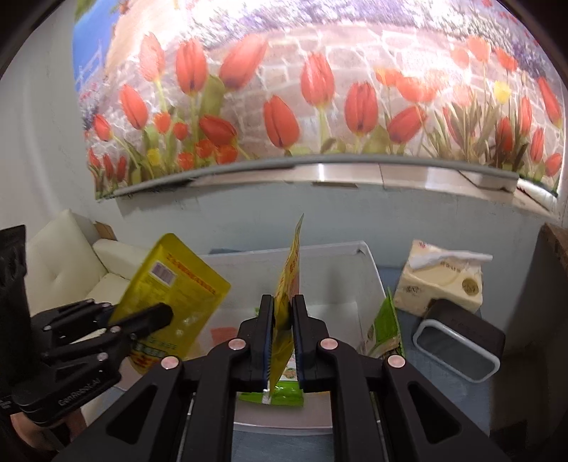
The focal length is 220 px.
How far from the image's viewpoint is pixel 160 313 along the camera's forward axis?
13.7 centimetres

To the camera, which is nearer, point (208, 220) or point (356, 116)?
point (356, 116)

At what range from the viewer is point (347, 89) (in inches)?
10.83

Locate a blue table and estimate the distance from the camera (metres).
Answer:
(433, 374), 0.198 metres

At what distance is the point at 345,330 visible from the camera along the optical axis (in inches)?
11.35

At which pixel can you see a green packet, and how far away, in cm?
(280, 393), 20.6 cm

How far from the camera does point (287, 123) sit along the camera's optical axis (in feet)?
1.120

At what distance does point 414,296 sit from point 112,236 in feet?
4.140

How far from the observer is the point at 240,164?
0.406 meters

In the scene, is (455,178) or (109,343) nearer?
(109,343)

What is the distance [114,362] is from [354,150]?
41.7cm

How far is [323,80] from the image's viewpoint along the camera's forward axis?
0.275 meters

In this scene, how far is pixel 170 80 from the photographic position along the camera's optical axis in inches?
12.38

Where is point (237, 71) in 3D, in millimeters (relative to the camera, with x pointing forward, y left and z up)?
(290, 75, 306)

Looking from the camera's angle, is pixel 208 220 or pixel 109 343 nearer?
pixel 109 343

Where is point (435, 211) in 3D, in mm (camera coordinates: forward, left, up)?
(347, -304, 66)

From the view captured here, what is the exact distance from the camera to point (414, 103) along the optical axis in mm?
254

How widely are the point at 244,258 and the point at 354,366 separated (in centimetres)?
23.0

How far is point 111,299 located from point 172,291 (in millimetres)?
951
